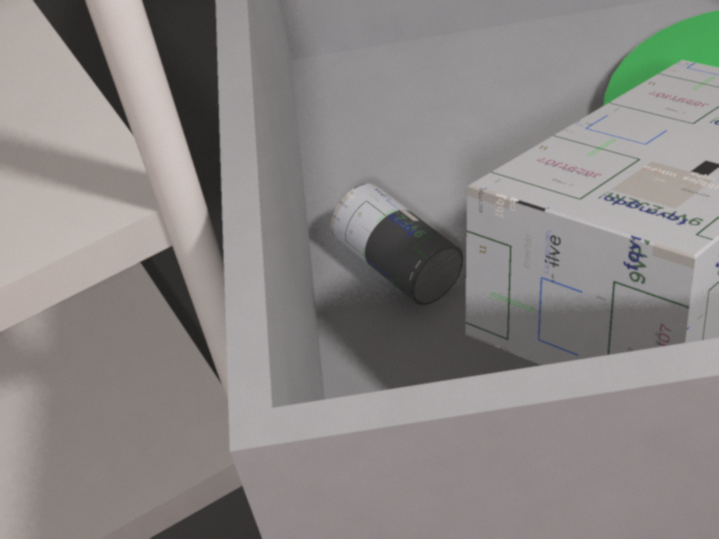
Query: Please tell me the depth of the box near 604,229 as seen from the camera. Use a full sentence.
Result: The camera depth at the box near 604,229 is 16.5 inches.
Query: Tell me the distance between the camera and the battery near 397,243. Use a full sentence.
Result: In this image, the depth of the battery near 397,243 is roughly 22.4 inches.
Query: Does the spot at 350,446 or the spot at 469,297 sit farther from the camera? Use a full sentence.
Result: Comparing the spot at 469,297 and the spot at 350,446, the more distant object is the spot at 469,297.
Query: Depth of the spot at 677,513 from the viewer? Use a full sentence.
Result: In camera coordinates, the spot at 677,513 has a depth of 15.2 inches.
Query: Let me know the depth of the spot at 229,457. Use a full sentence.
Result: The spot at 229,457 has a depth from the camera of 20.6 inches.
Query: Say the depth of the spot at 687,377. Use a full sentence.
Result: The camera depth at the spot at 687,377 is 13.2 inches.
